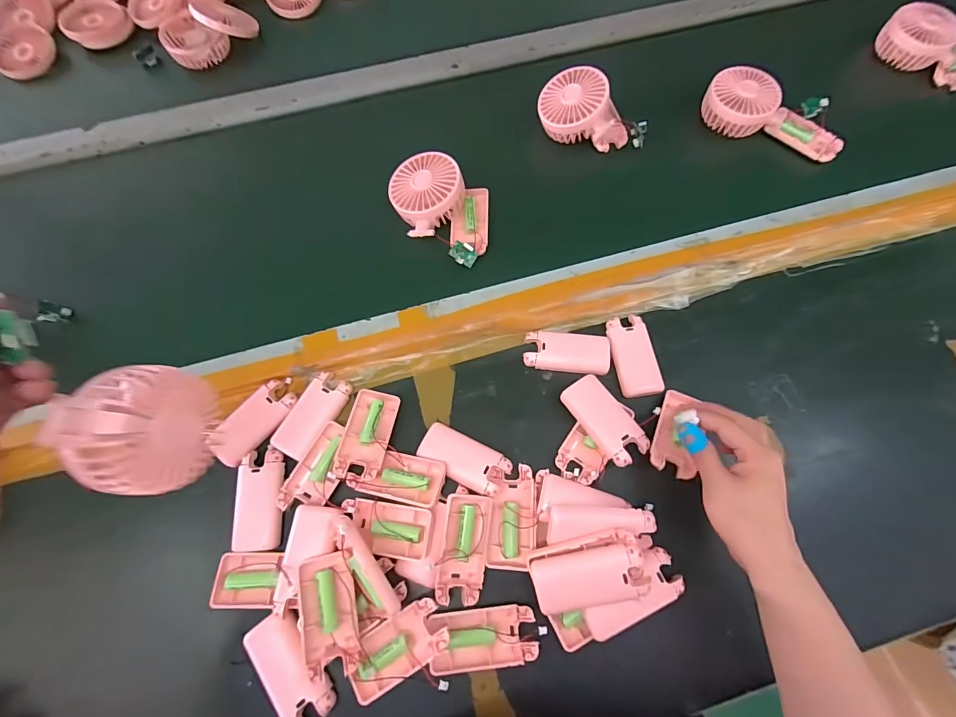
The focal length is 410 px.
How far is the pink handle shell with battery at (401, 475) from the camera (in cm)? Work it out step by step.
Opposite edges: (347, 474), (440, 496)
Actual span ≈ 9.5 cm
Span in the image = √((440 - 347)² + (496 - 474)²) = 96 px
Distance from the camera = focal length × actual span / span in the image = 410 × 9.5 / 96 = 40.6 cm
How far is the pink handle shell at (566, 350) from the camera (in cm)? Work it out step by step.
Opposite edges: (523, 353), (611, 362)
Actual span ≈ 10.1 cm
Span in the image = √((611 - 523)² + (362 - 353)²) = 88 px
Distance from the camera = focal length × actual span / span in the image = 410 × 10.1 / 88 = 47.1 cm
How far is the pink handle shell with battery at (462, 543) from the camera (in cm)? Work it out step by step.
Opposite edges: (459, 493), (446, 606)
Actual span ≈ 10.6 cm
Span in the image = √((459 - 446)² + (606 - 493)²) = 114 px
Distance from the camera = focal length × actual span / span in the image = 410 × 10.6 / 114 = 38.1 cm
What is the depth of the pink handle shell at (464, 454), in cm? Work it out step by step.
Opposite edges: (427, 431), (509, 473)
Actual span ≈ 9.6 cm
Span in the image = √((509 - 427)² + (473 - 431)²) = 92 px
Distance from the camera = focal length × actual span / span in the image = 410 × 9.6 / 92 = 42.8 cm
